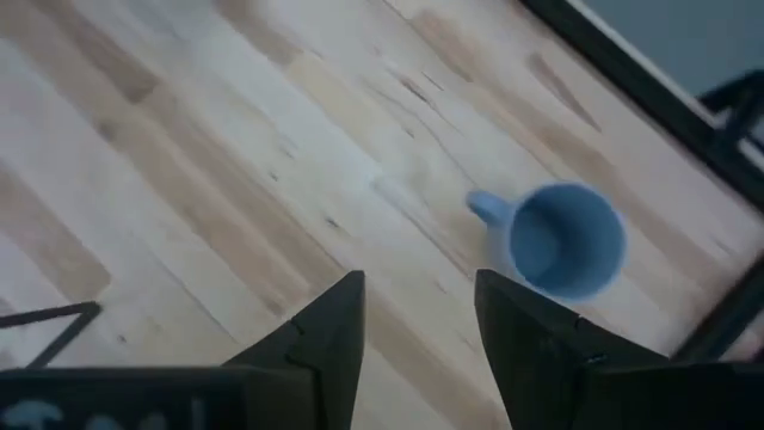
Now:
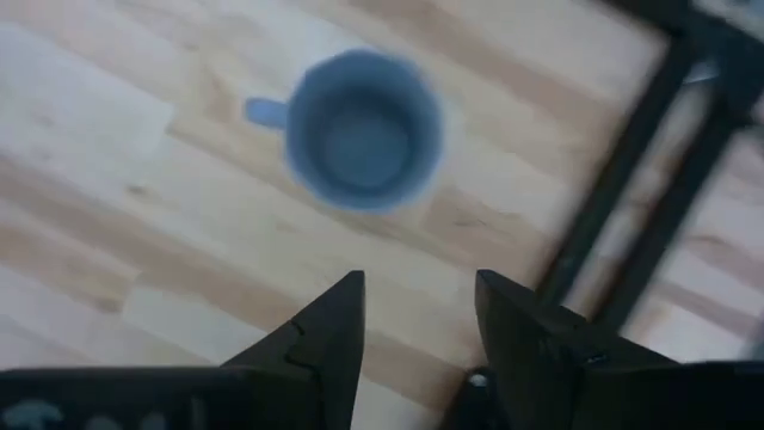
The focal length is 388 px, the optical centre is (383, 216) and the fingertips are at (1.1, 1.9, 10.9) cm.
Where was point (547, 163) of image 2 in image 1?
[662, 299]
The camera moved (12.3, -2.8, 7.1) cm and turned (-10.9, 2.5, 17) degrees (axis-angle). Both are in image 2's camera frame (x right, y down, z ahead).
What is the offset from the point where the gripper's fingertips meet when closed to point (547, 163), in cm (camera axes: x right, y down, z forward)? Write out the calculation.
In image 1: (662, 299)
Lens distortion: small
Corrected for the turn = (662, 299) rotated by (10.9, -2.5, -17) degrees = (638, 144)
Parallax in x = 638 − 547 = 91 px
Pixels from centre = 638 − 383 = 255 px
Depth = (focal length × move right − pixels from centre × move ahead) / parallax = (388 × 12.3 − 255 × 7.1) / 91 = (4772.4 − 1810.5) / 91 = 2961.9 / 91 = 32.5 cm
Right of the camera = (x − centre x) × depth / focal length = (547 − 383) × 32.5 / 388 = 13.7 cm
Down from the camera = (y − centre y) × depth / focal length = (163 − 216) × 32.5 / 388 = -4.4 cm
From the fingertips = (right, down, depth) − fingertips = (13.7, -4.4, 32.5) − (1.1, 1.9, 10.9) = (12.6, -6.3, 21.6) cm
Between the fingers? no
